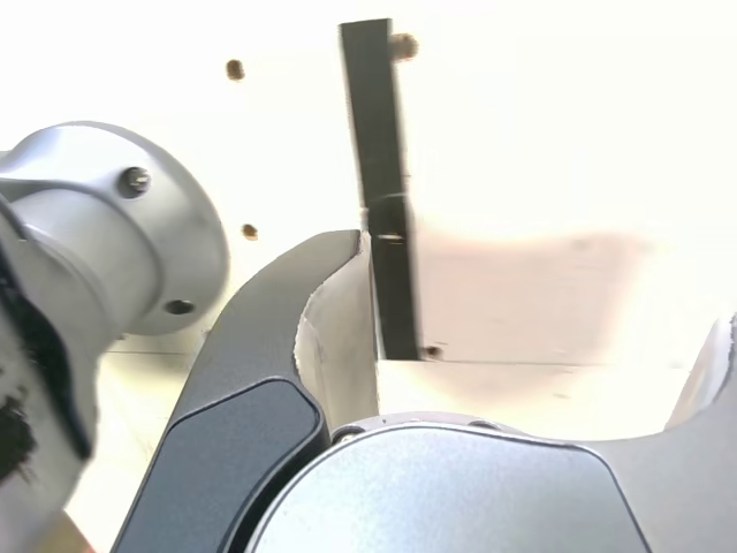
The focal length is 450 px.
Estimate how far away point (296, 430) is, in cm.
6.6
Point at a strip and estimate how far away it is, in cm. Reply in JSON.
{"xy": [380, 174], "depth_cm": 17.9}
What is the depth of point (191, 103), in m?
0.176
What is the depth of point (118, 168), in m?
0.178
